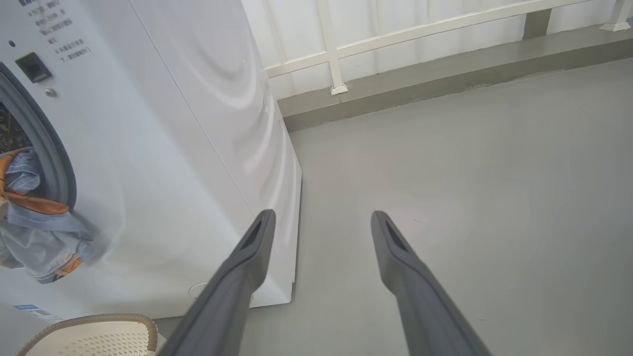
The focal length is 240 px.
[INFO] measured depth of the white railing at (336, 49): 0.861 m
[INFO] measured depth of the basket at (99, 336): 0.381 m
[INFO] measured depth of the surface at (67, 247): 0.298 m
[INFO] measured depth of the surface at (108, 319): 0.359 m
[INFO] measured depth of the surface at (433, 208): 0.511 m
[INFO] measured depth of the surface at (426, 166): 0.616 m
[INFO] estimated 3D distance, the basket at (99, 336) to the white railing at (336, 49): 0.973 m
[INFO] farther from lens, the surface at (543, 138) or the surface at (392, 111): The surface at (392, 111)
